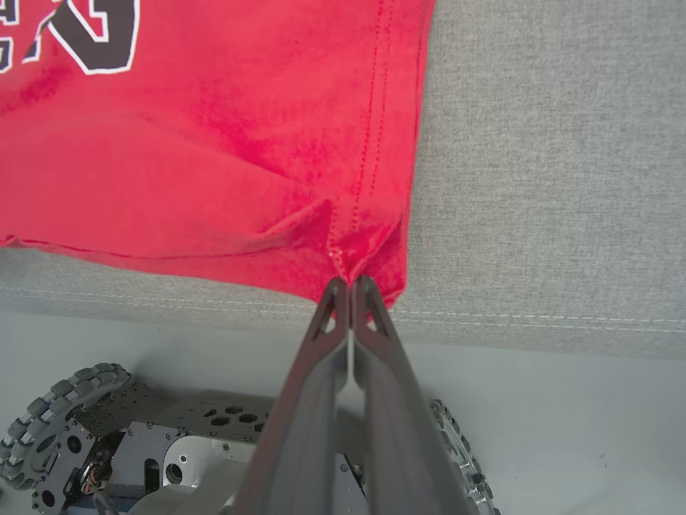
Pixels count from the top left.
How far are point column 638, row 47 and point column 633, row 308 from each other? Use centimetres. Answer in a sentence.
Point column 638, row 47 and point column 633, row 308 sit about 12 cm from each other.
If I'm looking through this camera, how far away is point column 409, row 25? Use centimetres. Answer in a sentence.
The depth of point column 409, row 25 is 15 cm.
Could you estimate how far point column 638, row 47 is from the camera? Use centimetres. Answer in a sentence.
The range from the camera to point column 638, row 47 is 14 cm.
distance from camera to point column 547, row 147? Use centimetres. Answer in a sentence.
The depth of point column 547, row 147 is 15 cm.
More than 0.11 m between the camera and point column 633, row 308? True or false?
true
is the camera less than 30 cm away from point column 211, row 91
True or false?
true
